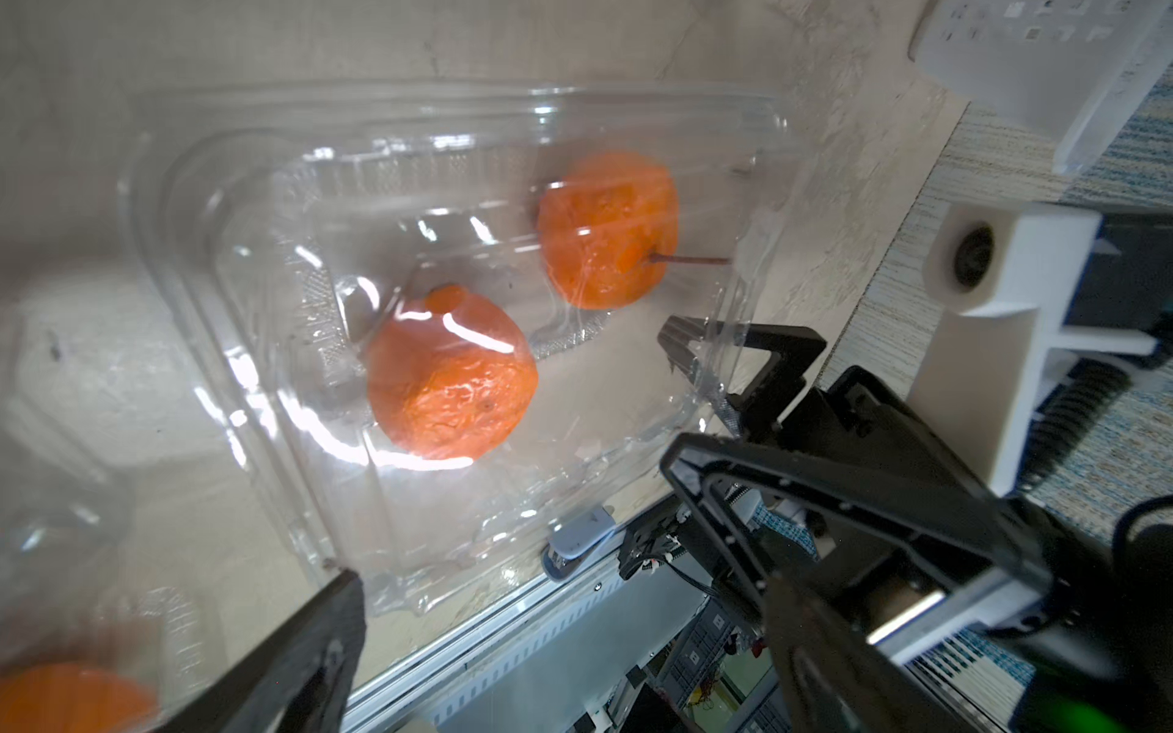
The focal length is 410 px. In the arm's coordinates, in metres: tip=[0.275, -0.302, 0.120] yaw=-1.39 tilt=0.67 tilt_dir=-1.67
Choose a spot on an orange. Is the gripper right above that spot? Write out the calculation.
Orange: pixel (449, 360)
Where the gripper would land: (443, 411)
Gap right in the picture ≈ 0.009 m
Gap up in the picture ≈ 0.010 m
Picture right, in the arm's axes = (cos(yaw), sin(yaw)) = (cos(-1.39), sin(-1.39)) = (0.180, -0.984)
Picture up, in the arm's axes = (-sin(yaw), cos(yaw)) = (0.984, 0.180)
Move = gap right × picture right + gap up × picture up = 0.009 × (0.180, -0.984) + 0.010 × (0.984, 0.180) = (0.011, -0.007) m
Target = tip + move = (0.275, -0.302) + (0.011, -0.007) = (0.286, -0.309) m
Distance to move = √(0.011² + (-0.007)²) = 0.013 m
Lined up (within 0.02 m)? 0.013 < 0.02, so yes
